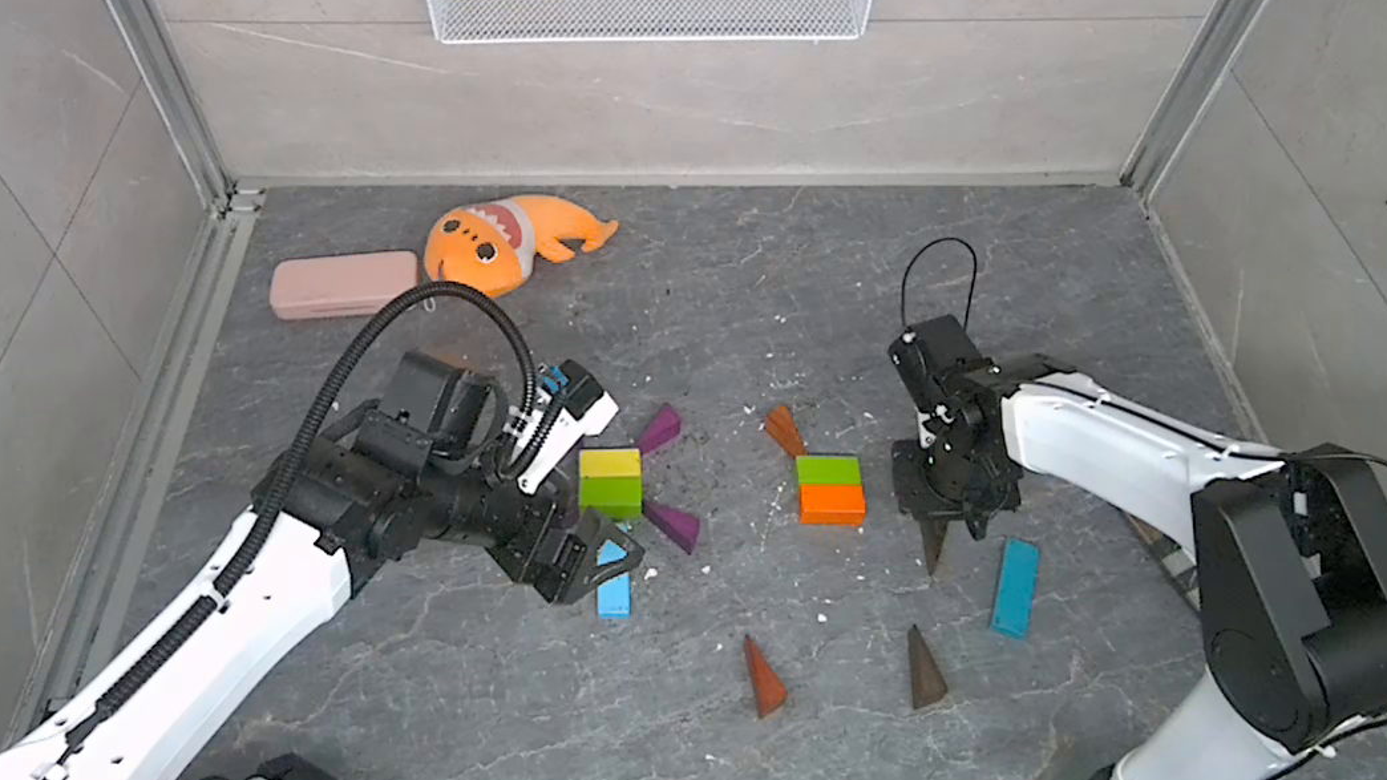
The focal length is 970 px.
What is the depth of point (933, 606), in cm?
89.0
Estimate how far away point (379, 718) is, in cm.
83.2
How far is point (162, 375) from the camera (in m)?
1.105
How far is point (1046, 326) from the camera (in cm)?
109.4
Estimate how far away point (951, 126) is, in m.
1.196
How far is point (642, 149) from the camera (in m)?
1.229
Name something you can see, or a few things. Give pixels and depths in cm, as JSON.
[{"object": "dark brown wedge block", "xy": [927, 683], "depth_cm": 82.0}, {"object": "orange brown wedge block", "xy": [779, 424], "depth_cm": 99.1}, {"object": "purple wedge block", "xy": [682, 529], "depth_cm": 92.3}, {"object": "small teal block", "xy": [1019, 557], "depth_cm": 91.0}, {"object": "reddish brown wedge block", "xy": [771, 688], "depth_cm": 82.5}]
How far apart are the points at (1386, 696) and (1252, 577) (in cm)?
9.3
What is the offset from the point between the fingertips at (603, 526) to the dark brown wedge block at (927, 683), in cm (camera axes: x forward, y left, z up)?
6.5, -27.3, -15.0
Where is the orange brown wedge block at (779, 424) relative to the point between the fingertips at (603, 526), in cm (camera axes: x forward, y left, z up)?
23.6, -17.3, 4.1
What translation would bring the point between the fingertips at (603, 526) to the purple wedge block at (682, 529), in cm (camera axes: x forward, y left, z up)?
16.8, -7.0, -4.8
